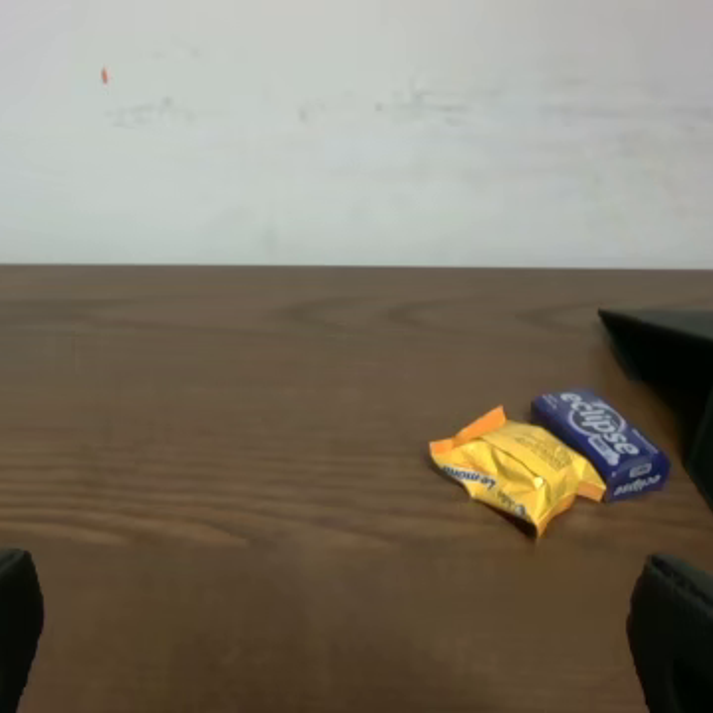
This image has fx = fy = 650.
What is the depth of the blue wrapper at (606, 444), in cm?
36.0
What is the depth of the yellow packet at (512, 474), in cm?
35.7
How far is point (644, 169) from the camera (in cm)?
56.6
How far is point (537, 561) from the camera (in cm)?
31.1
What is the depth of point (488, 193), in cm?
58.0
